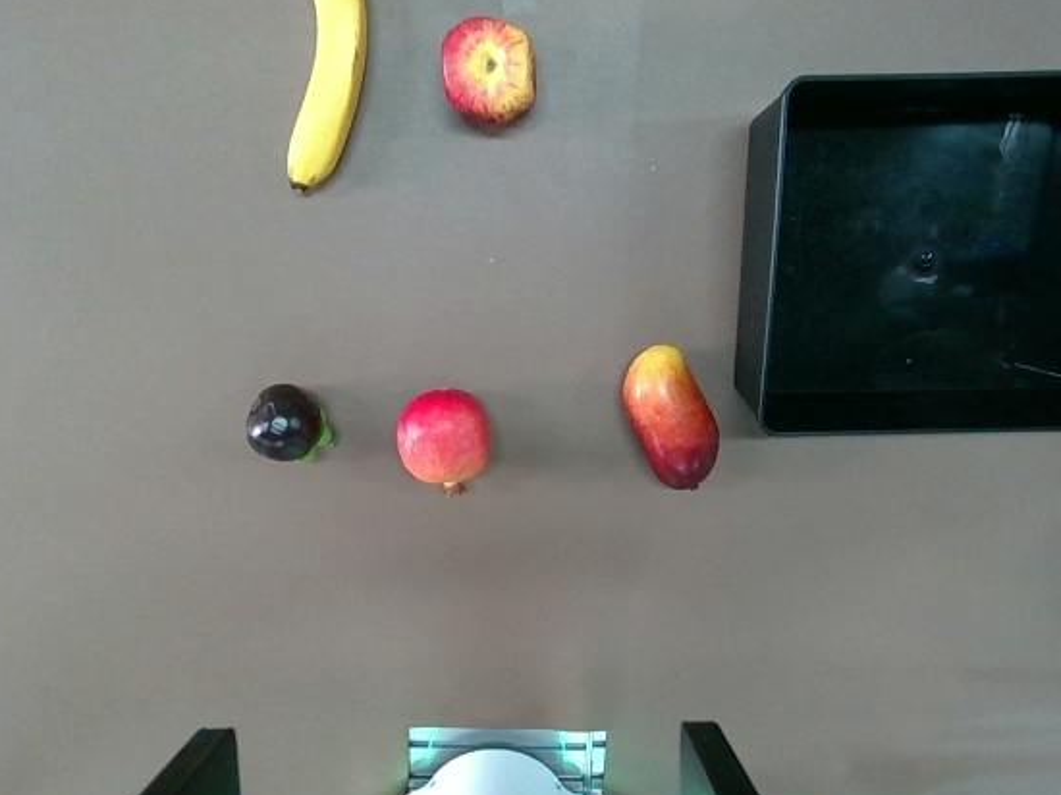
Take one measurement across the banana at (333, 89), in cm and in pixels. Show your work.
Actual span ≈ 3.8 cm
Endpoints: (307, 86), (360, 94)
Apparent span = sqrt((360 - 307)^2 + (94 - 86)^2) = 54 px
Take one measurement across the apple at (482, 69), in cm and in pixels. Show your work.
Actual span ≈ 6.3 cm
Endpoints: (442, 69), (533, 69)
Apparent span = 533 - 442 = 91 px
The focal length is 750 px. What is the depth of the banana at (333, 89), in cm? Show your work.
Distance = focal length * actual span / apparent span = 750 * 3.8 / 54 = 52.8 cm
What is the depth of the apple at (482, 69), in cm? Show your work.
Distance = focal length * actual span / apparent span = 750 * 6.3 / 91 = 51.9 cm
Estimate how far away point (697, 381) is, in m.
0.636
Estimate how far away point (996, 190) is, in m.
0.588
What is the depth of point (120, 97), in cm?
56.9
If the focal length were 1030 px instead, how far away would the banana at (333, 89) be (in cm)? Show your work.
Distance = focal length * actual span / apparent span = 1030 * 3.8 / 54 = 72.5 cm
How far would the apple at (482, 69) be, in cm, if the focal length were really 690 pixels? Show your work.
Distance = focal length * actual span / apparent span = 690 * 6.3 / 91 = 47.8 cm
